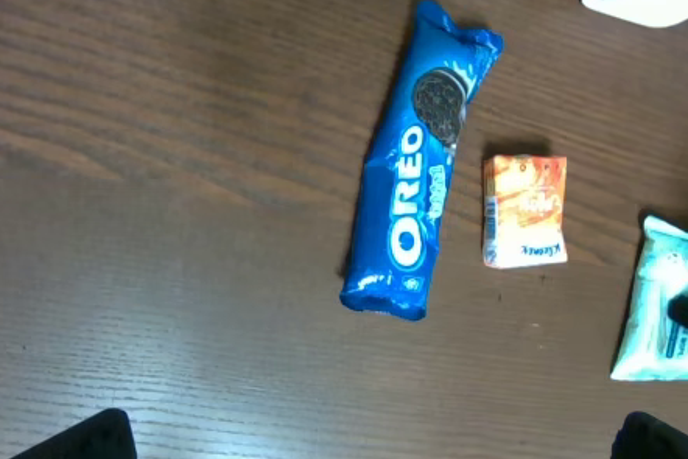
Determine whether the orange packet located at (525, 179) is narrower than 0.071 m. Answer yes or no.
yes

